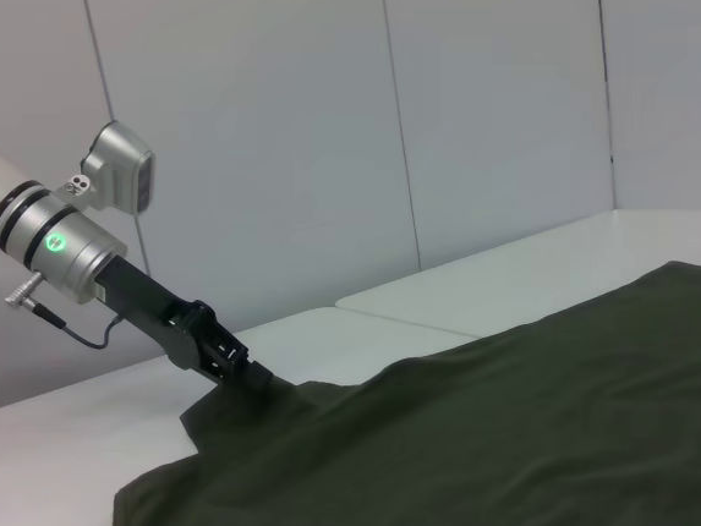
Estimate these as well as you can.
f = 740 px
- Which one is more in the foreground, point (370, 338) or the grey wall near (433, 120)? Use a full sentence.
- The nearer to the camera, of point (370, 338) and the grey wall near (433, 120), is point (370, 338).
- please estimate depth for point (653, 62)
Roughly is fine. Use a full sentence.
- The distance between the lens and point (653, 62) is 1145 mm.
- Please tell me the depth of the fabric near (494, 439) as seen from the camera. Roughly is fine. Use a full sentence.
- The camera is separated from the fabric near (494, 439) by 496 mm.
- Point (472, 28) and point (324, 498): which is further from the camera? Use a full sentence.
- Out of point (472, 28) and point (324, 498), the one further from the camera is point (472, 28).
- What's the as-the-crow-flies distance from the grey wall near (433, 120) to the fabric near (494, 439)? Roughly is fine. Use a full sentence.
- Measured in 3D, the distance from the grey wall near (433, 120) to the fabric near (494, 439) is 663 mm.
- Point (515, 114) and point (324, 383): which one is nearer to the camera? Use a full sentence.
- Comparing point (515, 114) and point (324, 383), the smaller distance from the camera belongs to point (324, 383).
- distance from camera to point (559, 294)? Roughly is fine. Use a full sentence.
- In this image, the depth of point (559, 294) is roughly 835 mm.
